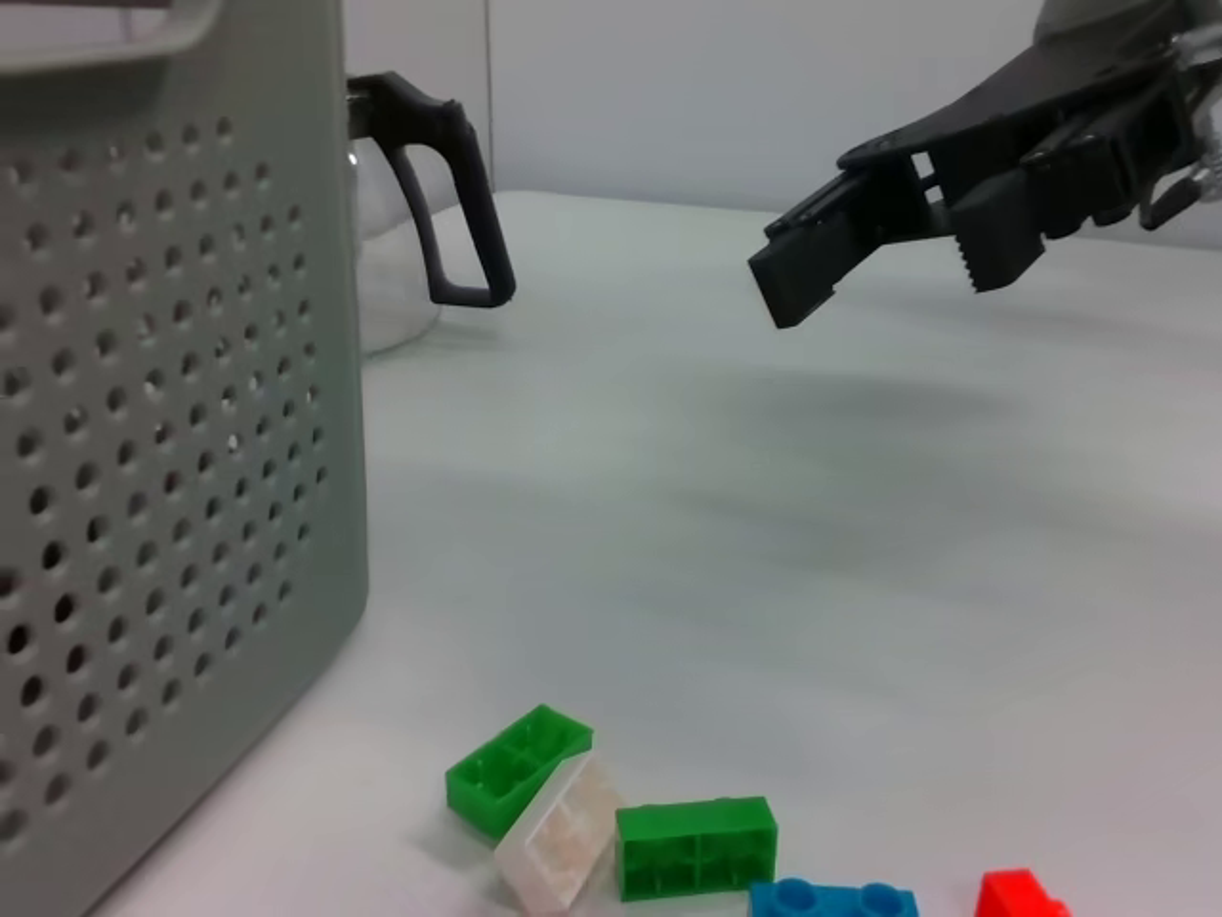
- closer to camera: the green block near (499, 778) or the red block near (1016, 889)?
- the red block
- From end to end, how long is the green block near (499, 778)?
- roughly 33 millimeters
